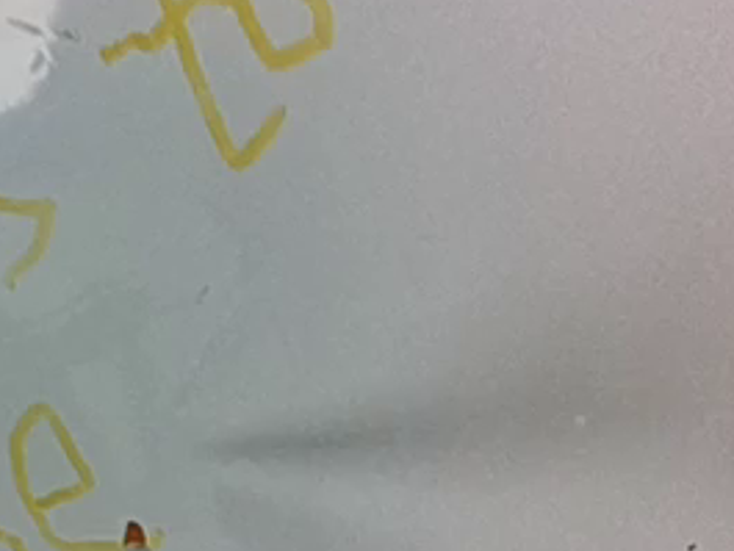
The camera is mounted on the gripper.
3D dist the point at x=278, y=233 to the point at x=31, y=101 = 1.6 in
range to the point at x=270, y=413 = 6.0 in
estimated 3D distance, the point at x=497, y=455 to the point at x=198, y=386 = 2.0 in
